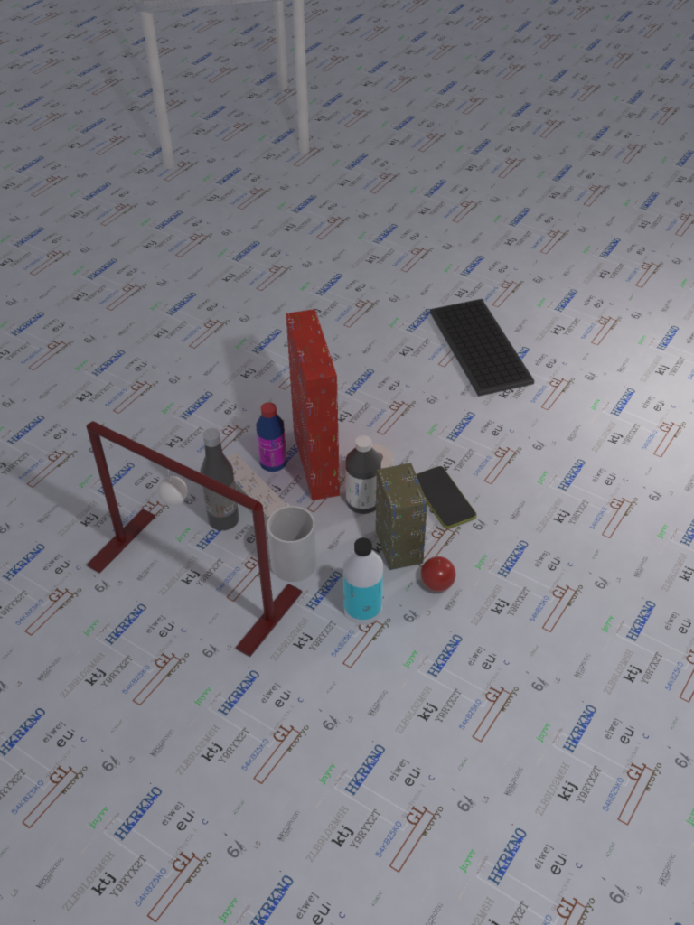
Does the keyboard at (481, 347) lie farther from the camera than the spot at pixel (312, 312)?
=> Yep.
please estimate depth for the spot at pixel (389, 568)
In meters, please.
=> Looks like 1.92 metres.
camera to the box at (400, 516) distance pls
In meters, please.
=> About 1.82 metres.
